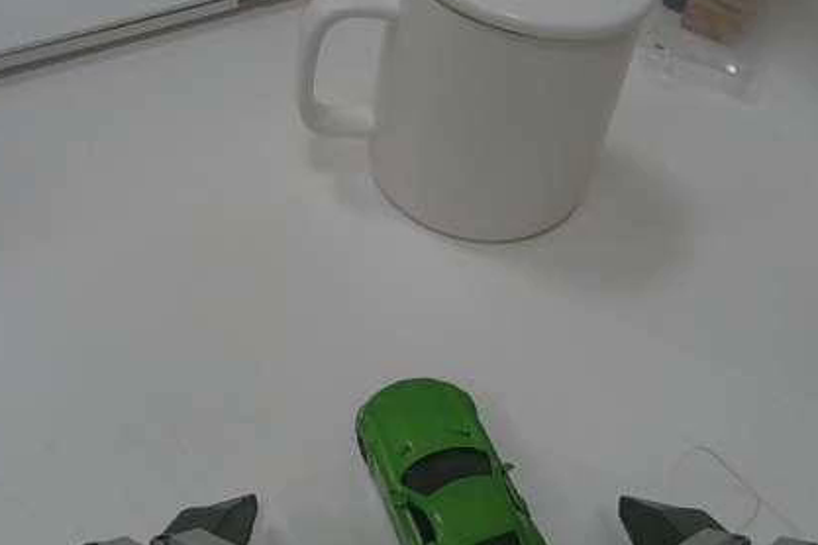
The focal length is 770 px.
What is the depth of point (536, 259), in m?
0.300
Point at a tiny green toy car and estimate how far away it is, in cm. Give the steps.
Pixel: (458, 510)
Opposite edges: (392, 520), (504, 463)
Apparent span = √((504 − 392)² + (520 − 463)²) = 126 px
True span ≈ 3.7 cm
Depth = focal length × true span / apparent span = 770 × 3.7 / 126 = 22.6 cm
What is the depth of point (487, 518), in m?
0.210
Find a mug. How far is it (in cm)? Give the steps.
Pixel: (483, 128)
Opposite edges: (298, 62), (601, 145)
Apparent span = √((601 − 298)² + (145 − 62)²) = 314 px
True span ≈ 11.4 cm
Depth = focal length × true span / apparent span = 770 × 11.4 / 314 = 28.0 cm
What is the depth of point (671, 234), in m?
0.318
